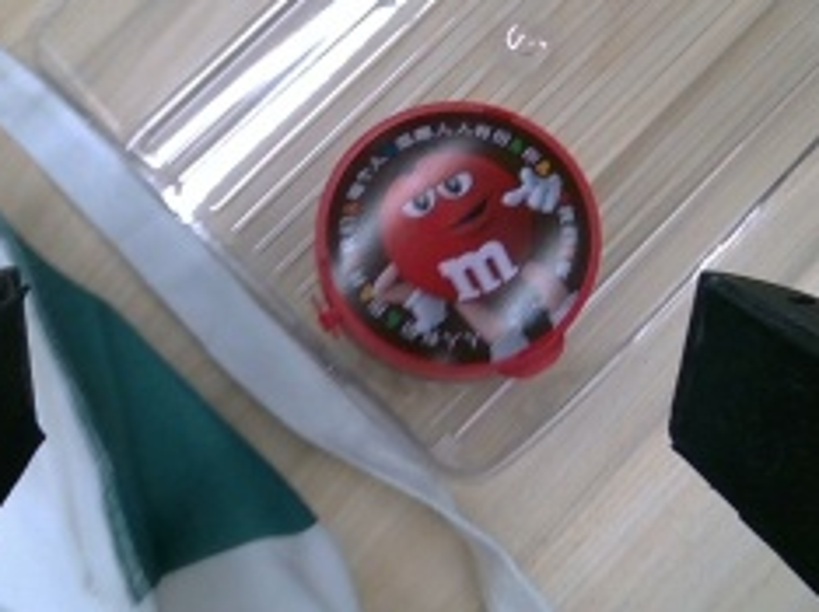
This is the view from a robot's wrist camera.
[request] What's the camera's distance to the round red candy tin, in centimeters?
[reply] 17.2cm
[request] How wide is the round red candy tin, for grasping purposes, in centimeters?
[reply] 6.3cm
